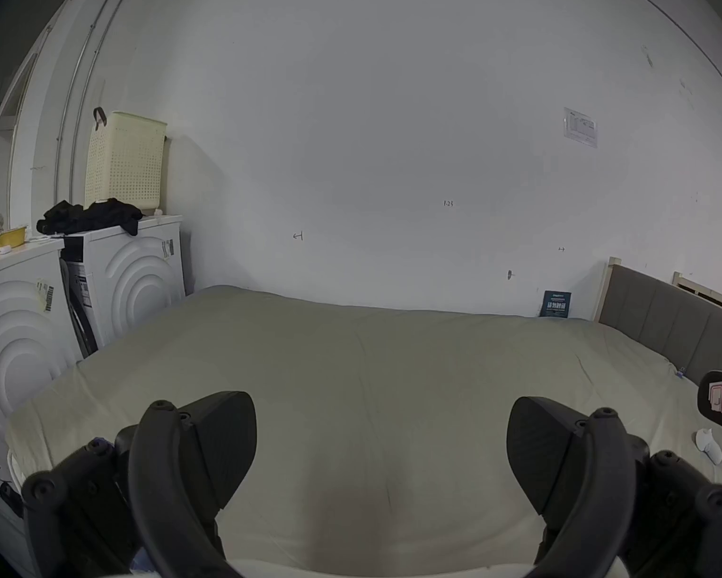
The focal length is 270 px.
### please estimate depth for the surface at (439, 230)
1.092 m

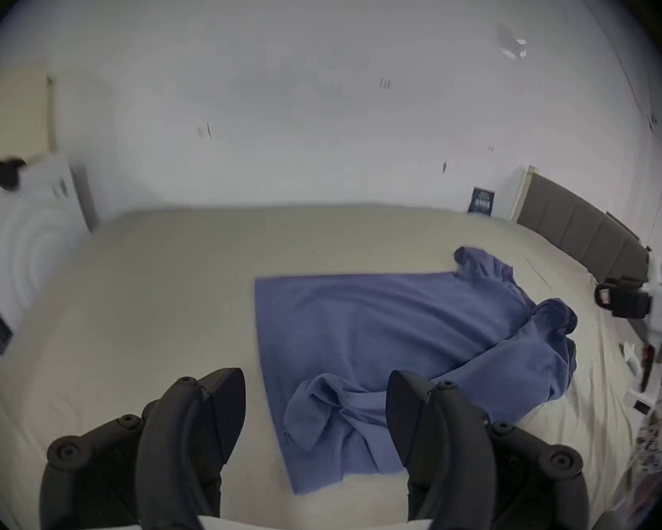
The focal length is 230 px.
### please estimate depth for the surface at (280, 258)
0.479 m

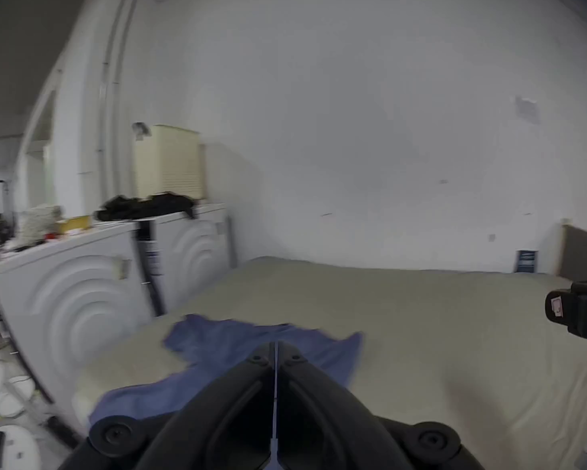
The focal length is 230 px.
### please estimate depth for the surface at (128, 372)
0.414 m

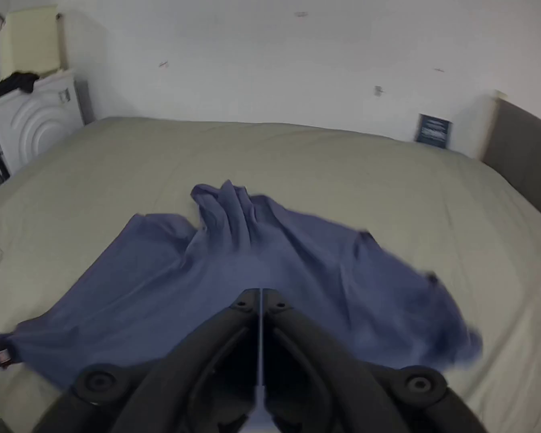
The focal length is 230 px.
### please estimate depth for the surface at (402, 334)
0.238 m

